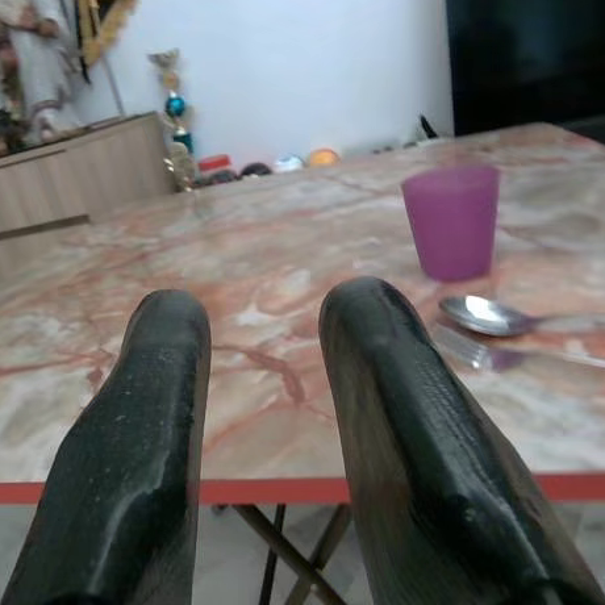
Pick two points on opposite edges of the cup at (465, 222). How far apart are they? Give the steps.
Real span ≈ 6.3 cm
Opposite edges: (412, 229), (495, 219)
Apparent span = √((495 - 412)² + (229 - 219)²) = 84 px
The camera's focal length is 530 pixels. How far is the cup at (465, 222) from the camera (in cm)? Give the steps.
Depth = focal length · real span / apparent span = 530 · 6.3 / 84 = 39.8 cm
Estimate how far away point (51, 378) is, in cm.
45.5
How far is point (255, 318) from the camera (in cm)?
46.6
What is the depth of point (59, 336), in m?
0.54
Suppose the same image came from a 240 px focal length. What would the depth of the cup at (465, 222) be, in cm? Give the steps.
Depth = focal length · real span / apparent span = 240 · 6.3 / 84 = 18.0 cm
